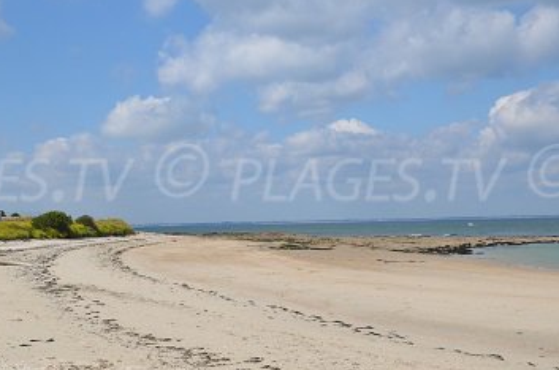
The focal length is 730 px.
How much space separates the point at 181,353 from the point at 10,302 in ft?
26.9

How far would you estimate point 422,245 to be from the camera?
235 ft

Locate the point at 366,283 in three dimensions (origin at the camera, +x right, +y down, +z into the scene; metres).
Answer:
(3.30, 3.79, 28.16)

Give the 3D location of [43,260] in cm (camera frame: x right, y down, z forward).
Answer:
(-1226, 392, 3722)

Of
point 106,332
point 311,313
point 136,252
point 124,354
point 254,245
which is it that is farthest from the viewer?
point 254,245

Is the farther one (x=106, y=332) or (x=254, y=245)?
(x=254, y=245)

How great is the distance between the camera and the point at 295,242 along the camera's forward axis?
77975 mm

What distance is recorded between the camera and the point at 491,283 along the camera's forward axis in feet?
96.3

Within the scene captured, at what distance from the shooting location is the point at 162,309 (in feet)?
62.1

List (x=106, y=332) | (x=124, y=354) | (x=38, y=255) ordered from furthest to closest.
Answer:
(x=38, y=255)
(x=106, y=332)
(x=124, y=354)

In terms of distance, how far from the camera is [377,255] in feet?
175

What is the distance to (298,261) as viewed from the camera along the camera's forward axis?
4329cm

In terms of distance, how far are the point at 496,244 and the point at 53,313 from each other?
68.3 metres

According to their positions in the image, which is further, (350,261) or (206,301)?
(350,261)

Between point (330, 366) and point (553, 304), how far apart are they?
40.5ft

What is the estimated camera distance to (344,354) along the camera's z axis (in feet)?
42.9

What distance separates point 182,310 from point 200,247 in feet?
147

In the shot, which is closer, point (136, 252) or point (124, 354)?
point (124, 354)

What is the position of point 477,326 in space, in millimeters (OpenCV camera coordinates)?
(4678, 3373, 17657)

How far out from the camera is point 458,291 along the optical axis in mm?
25649

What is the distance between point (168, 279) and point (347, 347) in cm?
1584

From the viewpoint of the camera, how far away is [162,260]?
43.2m

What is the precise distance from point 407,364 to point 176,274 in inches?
812
